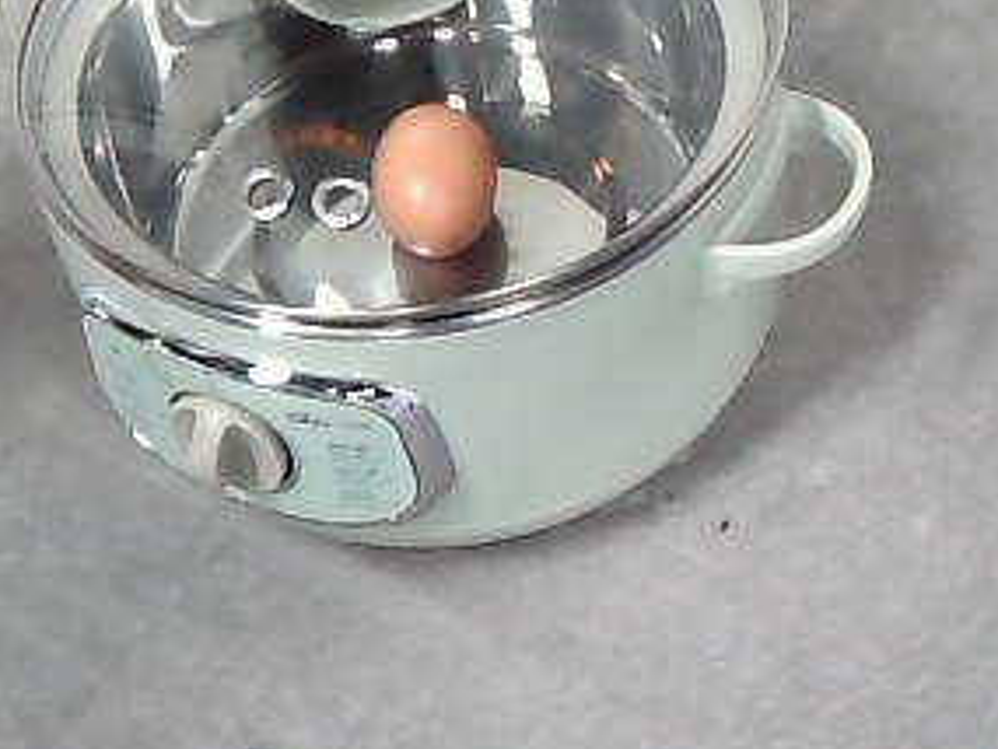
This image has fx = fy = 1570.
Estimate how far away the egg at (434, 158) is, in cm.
52.0
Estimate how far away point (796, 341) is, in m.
0.593
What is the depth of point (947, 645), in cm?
52.5
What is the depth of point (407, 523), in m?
0.503
